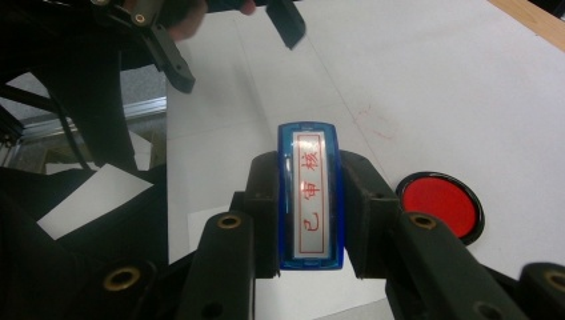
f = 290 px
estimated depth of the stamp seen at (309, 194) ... 87 millimetres
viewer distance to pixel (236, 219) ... 72 millimetres
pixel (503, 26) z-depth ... 406 millimetres
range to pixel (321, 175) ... 88 millimetres
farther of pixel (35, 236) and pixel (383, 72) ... pixel (383, 72)
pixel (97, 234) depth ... 256 millimetres
